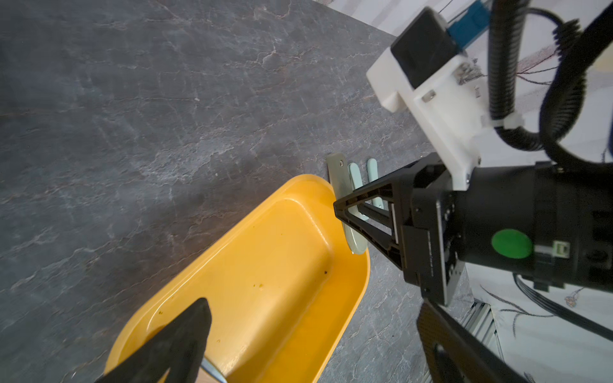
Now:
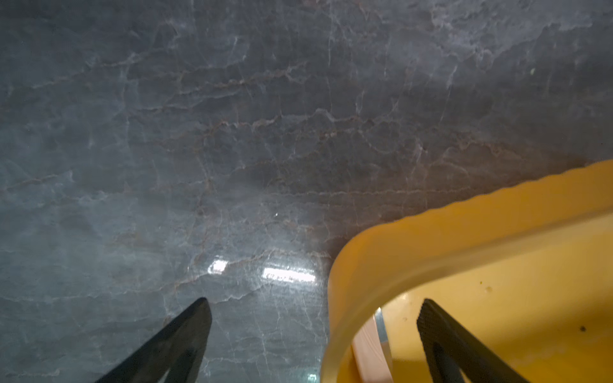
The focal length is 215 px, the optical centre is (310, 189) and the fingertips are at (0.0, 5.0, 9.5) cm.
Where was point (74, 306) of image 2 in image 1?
out of view
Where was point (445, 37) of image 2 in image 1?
[155, 178]
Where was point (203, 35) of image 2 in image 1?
out of view
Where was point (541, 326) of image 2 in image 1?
[305, 285]
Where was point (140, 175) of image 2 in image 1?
out of view
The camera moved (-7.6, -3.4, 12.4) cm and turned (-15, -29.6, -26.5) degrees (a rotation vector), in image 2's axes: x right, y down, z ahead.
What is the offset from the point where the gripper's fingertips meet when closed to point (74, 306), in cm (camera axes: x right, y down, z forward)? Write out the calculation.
In image 1: out of view, so can't triangulate
Estimated depth ≈ 13.7 cm
Right of the camera ≈ -15.1 cm
Down from the camera ≈ 7.1 cm
From the fingertips = (right, down, depth) − fingertips = (-15.1, 7.1, 13.7) − (0.0, 5.0, 9.5) = (-15.1, 2.1, 4.2) cm
Would the fingertips close on that exact spot? no
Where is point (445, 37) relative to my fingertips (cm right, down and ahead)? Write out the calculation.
In image 1: (155, 178)
Lens distortion: small
Without the rotation = (155, 178) rotated by (15, 29.6, 26.5) degrees = (308, 89)
Shift in x = 308 − 445 = -137 px
Pixels from centre = 308 − 310 = -2 px
Depth = (focal length × move right − pixels from centre × move ahead) ÷ shift = (215 × (-7.6) − (-2) × 12.4) ÷ (-137) = (-1634 − (-24.8)) ÷ (-137) = -1609.2 ÷ (-137) = 11.7 cm
Right of the camera ≈ 7.3 cm
Down from the camera ≈ -7.7 cm
From the fingertips = (right, down, depth) − fingertips = (7.3, -7.7, 11.7) − (0.0, 5.0, 9.5) = (7.3, -12.7, 2.2) cm
Would the fingertips close on that exact spot? no
